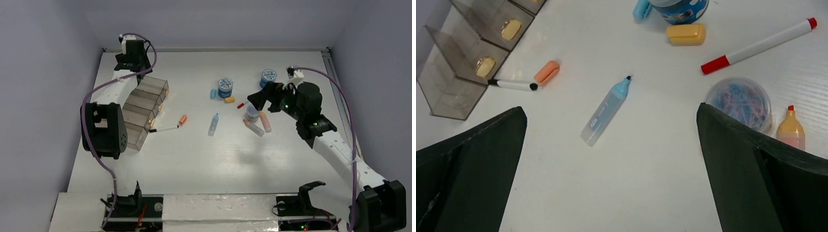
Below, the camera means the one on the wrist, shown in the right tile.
Are my finger tips less than 0.44 m off from the red-capped pen at (760,47)? (yes/no) Answer: yes
